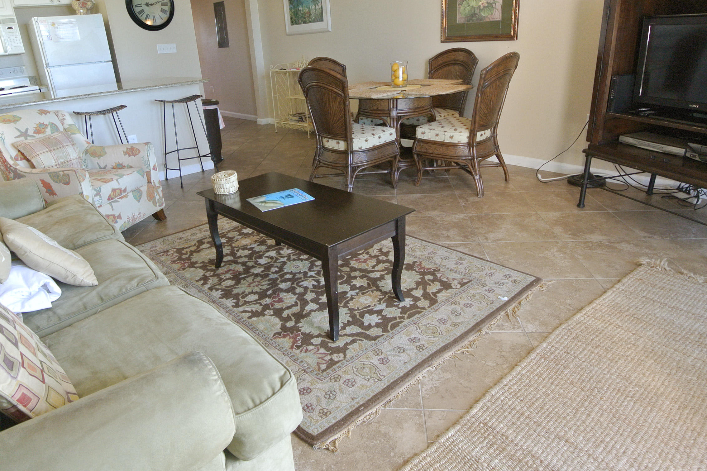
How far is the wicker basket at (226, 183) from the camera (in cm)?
238.9
